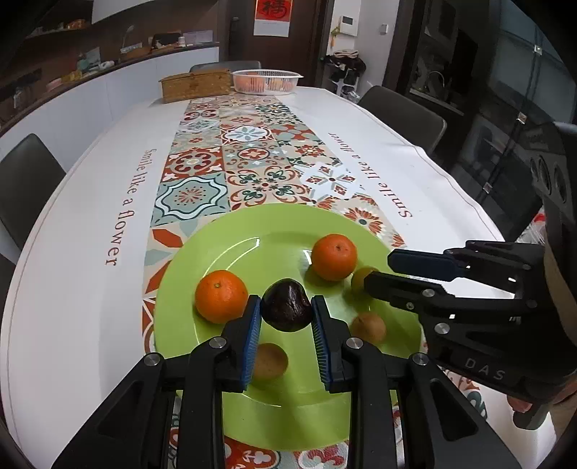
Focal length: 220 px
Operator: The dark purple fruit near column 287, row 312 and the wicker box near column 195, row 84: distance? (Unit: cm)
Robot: The dark purple fruit near column 287, row 312 and the wicker box near column 195, row 84 sit about 81.4 cm from each other.
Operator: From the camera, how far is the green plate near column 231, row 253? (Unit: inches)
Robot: In camera coordinates, the green plate near column 231, row 253 has a depth of 7.7 in.
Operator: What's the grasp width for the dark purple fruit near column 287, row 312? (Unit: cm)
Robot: To fit around the dark purple fruit near column 287, row 312, the fingers should spread 2.5 cm.
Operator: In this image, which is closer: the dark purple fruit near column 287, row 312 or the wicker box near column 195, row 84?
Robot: Of the two, the dark purple fruit near column 287, row 312 and the wicker box near column 195, row 84, the one nearest the camera is the dark purple fruit.
